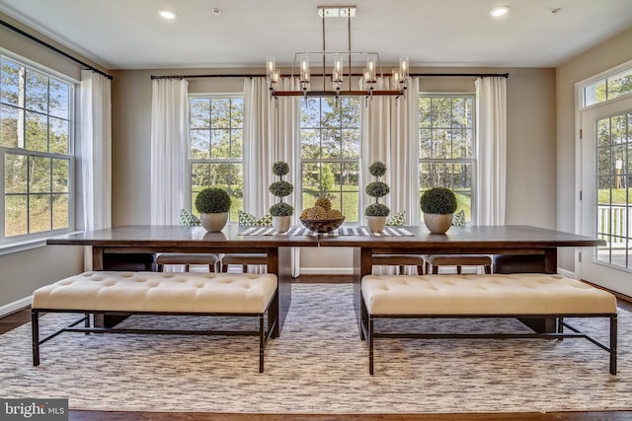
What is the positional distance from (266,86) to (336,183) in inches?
63.8

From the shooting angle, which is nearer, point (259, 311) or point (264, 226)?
point (259, 311)

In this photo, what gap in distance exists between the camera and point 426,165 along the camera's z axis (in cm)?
468

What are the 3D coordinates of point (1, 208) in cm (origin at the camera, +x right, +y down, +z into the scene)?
(-290, -2, 311)

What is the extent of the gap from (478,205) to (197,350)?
3.89 m

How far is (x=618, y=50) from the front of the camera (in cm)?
364

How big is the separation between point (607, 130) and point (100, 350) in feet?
17.6

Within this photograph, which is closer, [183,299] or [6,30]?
[183,299]

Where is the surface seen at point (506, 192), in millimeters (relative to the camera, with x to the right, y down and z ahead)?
(2591, -242, 4602)

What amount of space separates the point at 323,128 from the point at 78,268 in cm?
358

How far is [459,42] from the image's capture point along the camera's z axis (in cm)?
385

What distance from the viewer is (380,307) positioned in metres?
1.98

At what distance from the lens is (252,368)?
2072mm

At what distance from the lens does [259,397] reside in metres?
1.77

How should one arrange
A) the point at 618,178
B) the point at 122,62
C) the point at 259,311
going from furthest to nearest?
the point at 122,62, the point at 618,178, the point at 259,311

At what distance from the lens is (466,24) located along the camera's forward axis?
11.2 ft

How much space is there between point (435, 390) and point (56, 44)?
4.91m

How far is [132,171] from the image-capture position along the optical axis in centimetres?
472

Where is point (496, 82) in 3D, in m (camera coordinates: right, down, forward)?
(2.39, -1.70, 4.48)

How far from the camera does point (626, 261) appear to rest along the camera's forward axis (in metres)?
3.62

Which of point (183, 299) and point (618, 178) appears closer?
point (183, 299)

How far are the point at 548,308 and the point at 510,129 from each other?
3.41 m

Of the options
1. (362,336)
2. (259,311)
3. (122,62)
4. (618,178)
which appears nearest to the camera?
(259,311)
